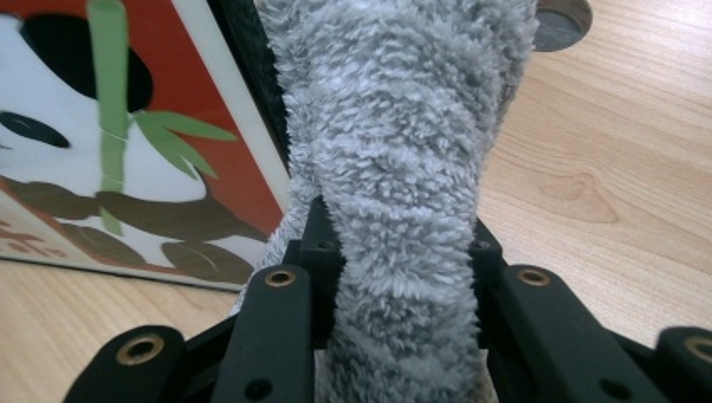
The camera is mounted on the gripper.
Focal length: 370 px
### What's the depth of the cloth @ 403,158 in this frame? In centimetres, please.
approximately 7.2 centimetres

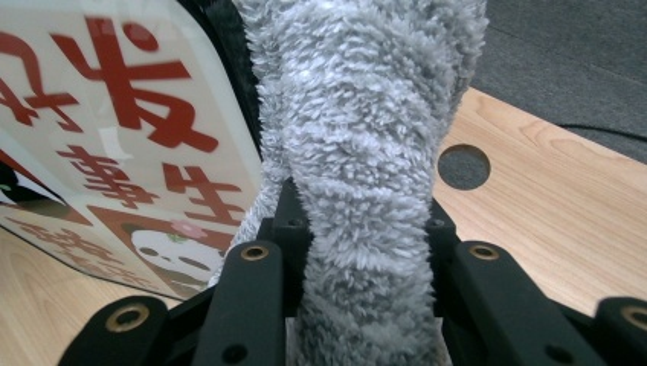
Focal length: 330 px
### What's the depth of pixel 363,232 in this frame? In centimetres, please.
approximately 7.5 centimetres

